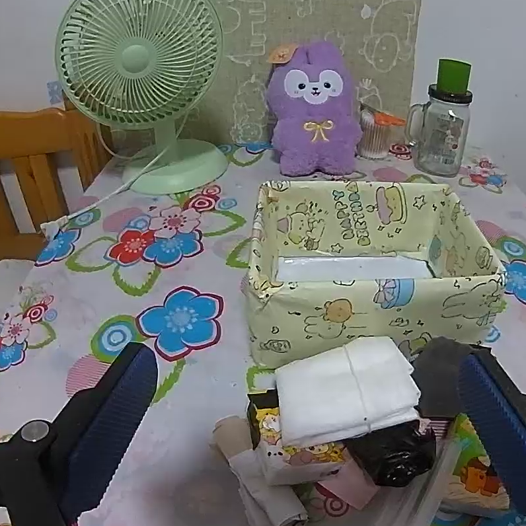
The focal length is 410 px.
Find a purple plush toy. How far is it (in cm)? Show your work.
Position in the image: (309, 90)
Endpoints: (274, 113), (354, 105)
Size in pixels = √((354 − 274)² + (113 − 105)²) = 80 px
Physical size ≈ 12.5 cm
Distance from the camera = focal length × physical size / size in pixels = 410 × 12.5 / 80 = 64.1 cm
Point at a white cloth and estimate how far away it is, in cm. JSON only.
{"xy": [353, 389], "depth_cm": 24.3}
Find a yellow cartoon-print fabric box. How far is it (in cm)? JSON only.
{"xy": [423, 222], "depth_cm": 41.4}
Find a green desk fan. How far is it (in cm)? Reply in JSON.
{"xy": [141, 39], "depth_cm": 40.5}
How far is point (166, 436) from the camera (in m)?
0.268
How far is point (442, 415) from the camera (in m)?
0.271
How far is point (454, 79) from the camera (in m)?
0.554
